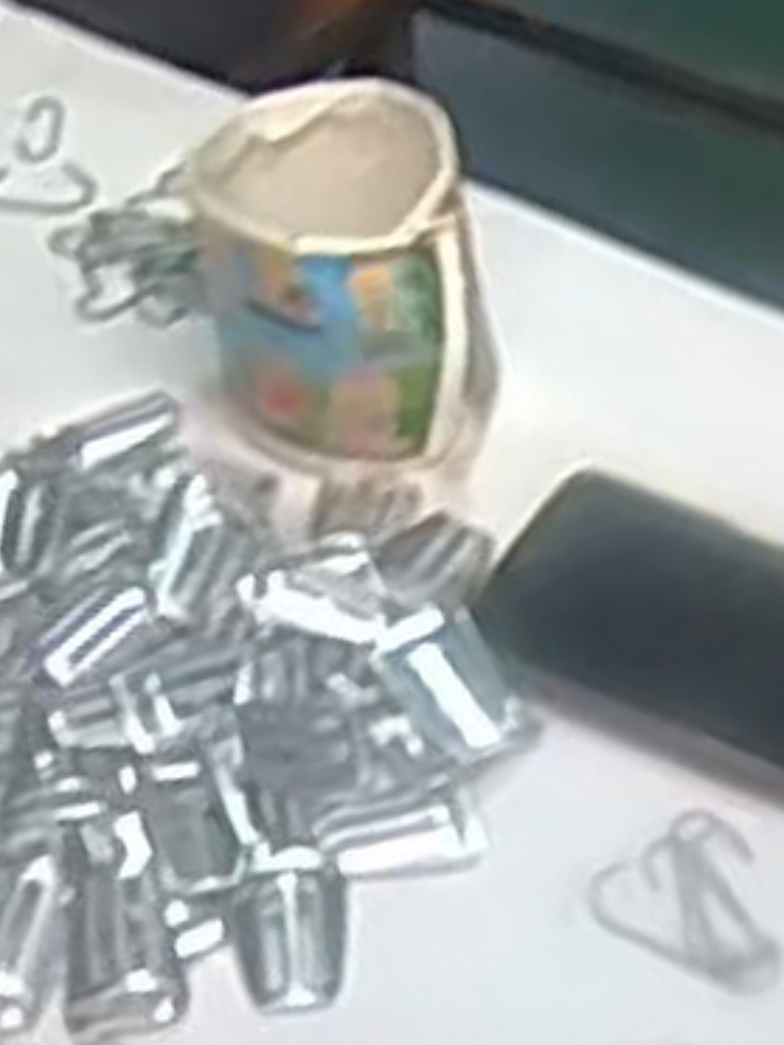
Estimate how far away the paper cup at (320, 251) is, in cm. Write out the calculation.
Endpoints: (339, 79), (339, 465)
Actual size ≈ 11.1 cm
Size in the image = 465 − 79 = 386 px
Focal length ≈ 2240 px
Distance = focal length × actual size ÷ size in the image = 2240 × 11.1 ÷ 386 = 64.4 cm
